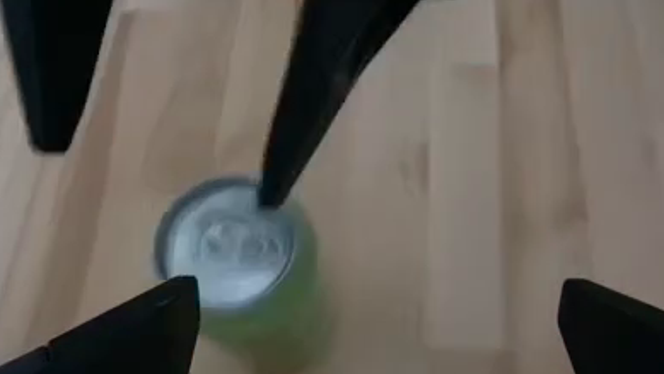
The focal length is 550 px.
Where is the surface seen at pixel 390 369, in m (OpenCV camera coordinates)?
(0.031, 0.099, 0.295)

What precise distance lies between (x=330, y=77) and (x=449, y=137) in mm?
237

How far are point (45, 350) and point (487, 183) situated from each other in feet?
0.988

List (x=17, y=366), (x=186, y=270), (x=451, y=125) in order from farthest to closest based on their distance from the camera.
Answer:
1. (x=451, y=125)
2. (x=186, y=270)
3. (x=17, y=366)

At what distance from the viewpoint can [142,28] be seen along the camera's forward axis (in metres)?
0.419

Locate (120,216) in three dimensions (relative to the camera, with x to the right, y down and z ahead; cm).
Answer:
(-13.4, 1.9, 34.9)

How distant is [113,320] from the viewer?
0.082m

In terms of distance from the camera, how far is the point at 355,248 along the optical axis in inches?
12.92

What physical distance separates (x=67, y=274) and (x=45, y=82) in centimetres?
21.8

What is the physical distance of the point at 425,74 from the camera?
15.01 inches

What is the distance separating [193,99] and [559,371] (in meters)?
0.285

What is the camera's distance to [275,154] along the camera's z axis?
0.458 ft

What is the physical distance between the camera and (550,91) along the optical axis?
1.208ft

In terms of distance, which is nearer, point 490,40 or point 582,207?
point 582,207

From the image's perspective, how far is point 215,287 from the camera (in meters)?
0.193

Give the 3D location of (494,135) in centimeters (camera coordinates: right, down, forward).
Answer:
(10.4, -3.3, 35.6)

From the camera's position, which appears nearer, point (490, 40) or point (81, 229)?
point (81, 229)

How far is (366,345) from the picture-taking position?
0.302 metres

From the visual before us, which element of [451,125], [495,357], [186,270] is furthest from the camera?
[451,125]

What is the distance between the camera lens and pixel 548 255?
0.317 meters

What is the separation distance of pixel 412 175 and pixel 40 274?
23.6 centimetres

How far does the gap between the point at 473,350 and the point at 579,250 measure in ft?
0.287

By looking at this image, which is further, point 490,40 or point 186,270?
point 490,40
